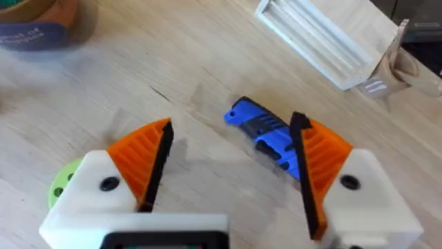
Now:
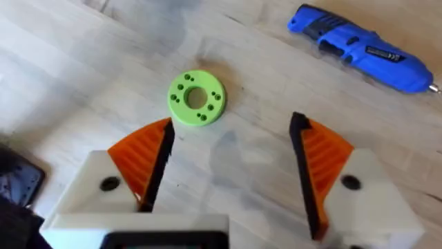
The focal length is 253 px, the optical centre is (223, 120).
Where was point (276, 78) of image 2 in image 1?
[203, 174]
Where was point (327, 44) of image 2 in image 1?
[265, 145]
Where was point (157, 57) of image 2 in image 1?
[45, 126]
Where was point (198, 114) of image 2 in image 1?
hidden
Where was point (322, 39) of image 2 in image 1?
[260, 138]
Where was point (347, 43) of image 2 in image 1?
[285, 149]
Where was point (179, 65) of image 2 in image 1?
[77, 142]
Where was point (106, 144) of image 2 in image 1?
out of view
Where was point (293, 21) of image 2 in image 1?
[231, 113]
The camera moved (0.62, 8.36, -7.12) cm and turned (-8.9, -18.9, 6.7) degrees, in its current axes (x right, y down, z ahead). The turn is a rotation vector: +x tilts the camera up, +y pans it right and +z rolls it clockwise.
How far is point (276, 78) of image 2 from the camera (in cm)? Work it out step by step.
Match in image 1: (203, 174)
Lens distortion: small
Without the rotation = (203, 174) rotated by (8.9, 18.9, -6.7) degrees = (292, 132)
Shift in y = 132 - 78 = 54 px
Pixels from centre = 132 - 120 = 12 px
Depth = (focal length * move down - pixels from centre * move ahead) / shift = (253 * 8.36 - 12 * (-7.12)) / 54 = (2115.08 - (-85.44)) / 54 = 2200.52 / 54 = 40.8 cm
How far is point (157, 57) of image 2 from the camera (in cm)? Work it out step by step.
Match in image 1: (45, 126)
Lens distortion: small
Without the rotation = (45, 126) rotated by (8.9, 18.9, -6.7) degrees = (148, 102)
Shift in y = 102 - 57 = 45 px
Pixels from centre = 102 - 120 = -18 px
Depth = (focal length * move down - pixels from centre * move ahead) / shift = (253 * 8.36 - (-18) * (-7.12)) / 45 = (2115.08 - 128.16) / 45 = 1986.92 / 45 = 44.2 cm
